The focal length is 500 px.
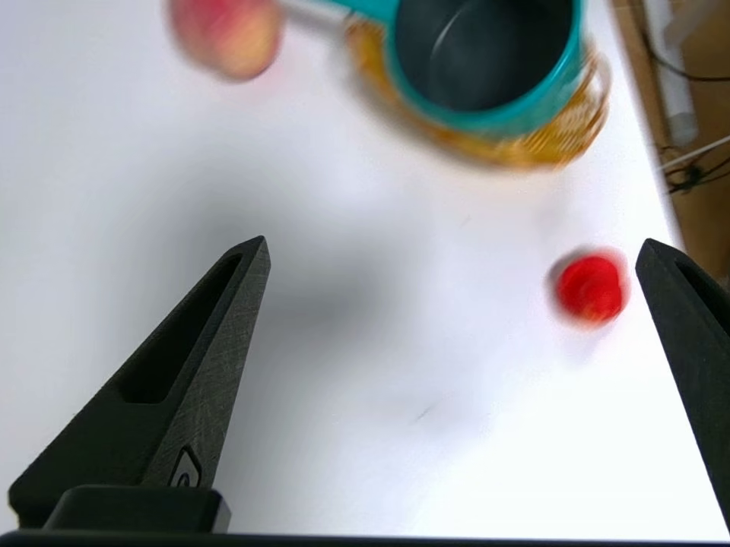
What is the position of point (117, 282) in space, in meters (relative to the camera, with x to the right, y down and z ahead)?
(-0.164, 0.006, 0.344)

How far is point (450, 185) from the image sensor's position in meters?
0.35

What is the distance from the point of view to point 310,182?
1.155ft

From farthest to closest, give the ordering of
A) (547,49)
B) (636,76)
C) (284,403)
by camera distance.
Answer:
(636,76), (284,403), (547,49)

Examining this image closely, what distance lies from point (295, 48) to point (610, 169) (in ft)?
0.82

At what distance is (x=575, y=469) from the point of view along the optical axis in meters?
0.31

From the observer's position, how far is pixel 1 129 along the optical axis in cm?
36.7

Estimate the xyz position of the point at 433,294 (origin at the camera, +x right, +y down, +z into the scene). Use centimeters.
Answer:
(4.8, 1.4, 33.4)

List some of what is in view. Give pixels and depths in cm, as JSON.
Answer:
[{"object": "saucepan", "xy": [481, 60], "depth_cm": 32.4}]

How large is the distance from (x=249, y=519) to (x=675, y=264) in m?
0.30

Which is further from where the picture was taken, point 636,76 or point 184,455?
point 636,76

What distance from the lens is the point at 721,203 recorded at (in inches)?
41.64

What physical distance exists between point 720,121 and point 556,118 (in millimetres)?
1115

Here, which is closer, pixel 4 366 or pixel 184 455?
pixel 184 455

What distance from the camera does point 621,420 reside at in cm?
31.7

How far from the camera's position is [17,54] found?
1.246 ft

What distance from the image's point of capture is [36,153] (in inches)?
14.29

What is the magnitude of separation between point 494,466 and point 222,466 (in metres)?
0.17
